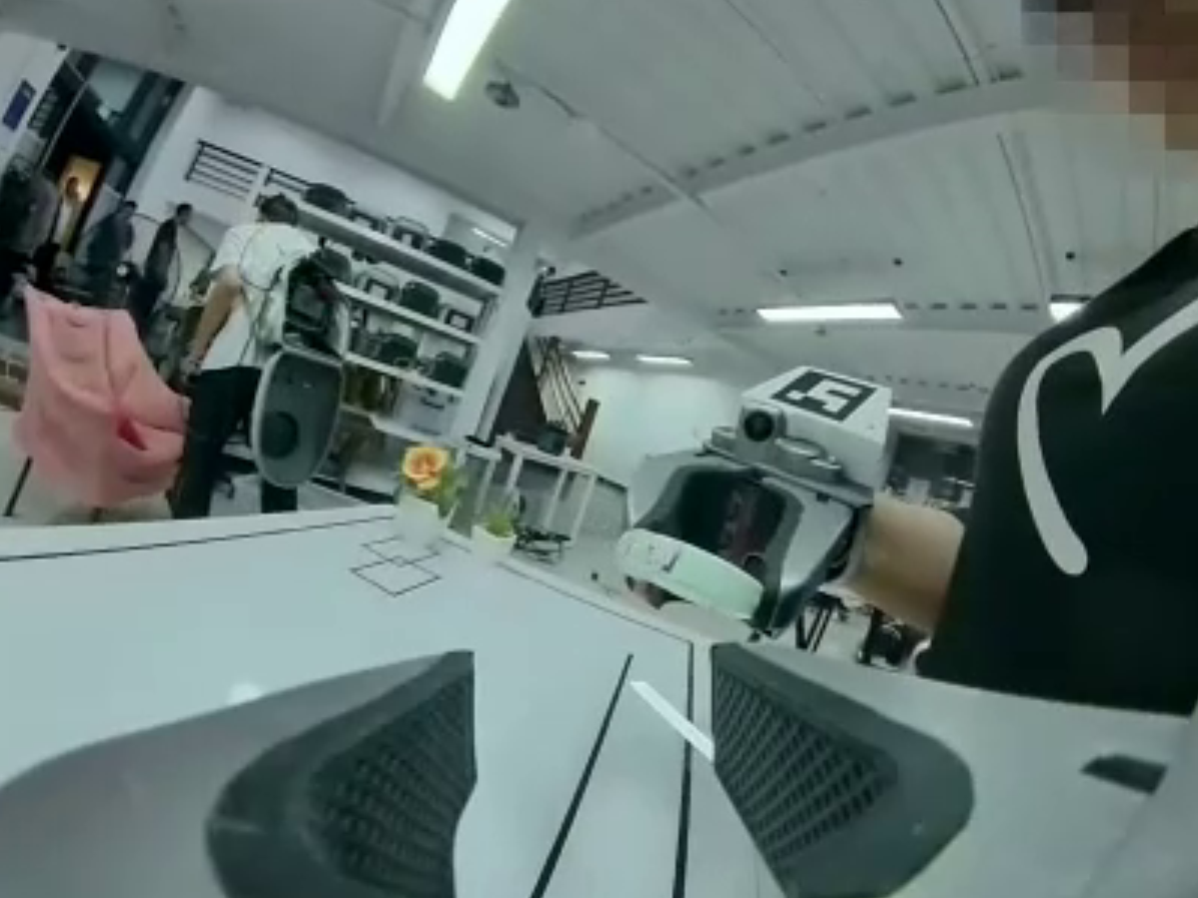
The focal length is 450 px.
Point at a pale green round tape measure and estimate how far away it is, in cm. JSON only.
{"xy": [668, 563], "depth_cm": 15.0}
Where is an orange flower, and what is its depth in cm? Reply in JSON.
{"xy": [424, 473], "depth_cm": 61.3}
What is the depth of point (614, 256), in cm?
448.9
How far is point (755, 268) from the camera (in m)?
3.889
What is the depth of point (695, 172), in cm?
284.1
